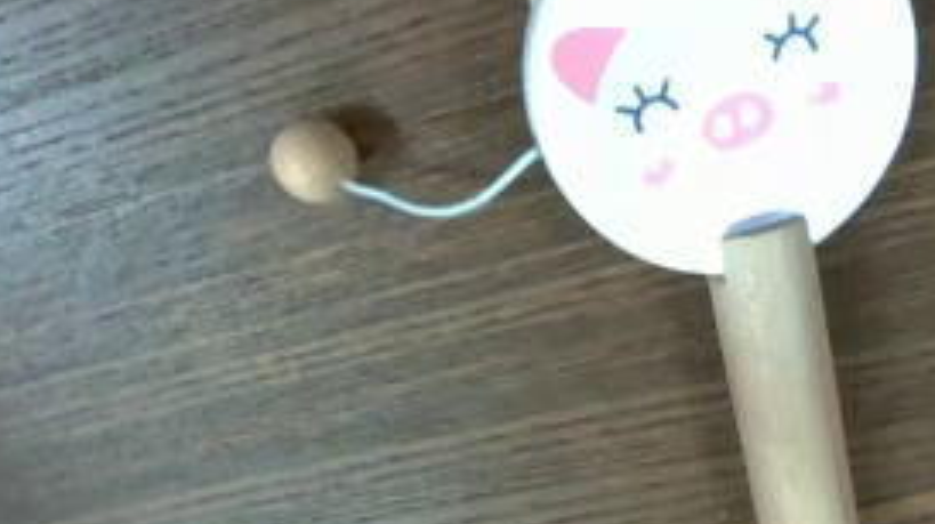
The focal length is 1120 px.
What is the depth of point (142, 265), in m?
0.17
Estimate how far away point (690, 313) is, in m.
0.17
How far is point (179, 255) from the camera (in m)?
0.17
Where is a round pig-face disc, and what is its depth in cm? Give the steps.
Location: (720, 35)
Edges: (533, 121), (908, 0)
Size in pixels = sqrt((908 - 533)^2 + (121 - 0)^2) = 394 px
True size ≈ 4.9 cm
Distance from the camera = focal length * true size / size in pixels = 1120 * 4.9 / 394 = 13.9 cm
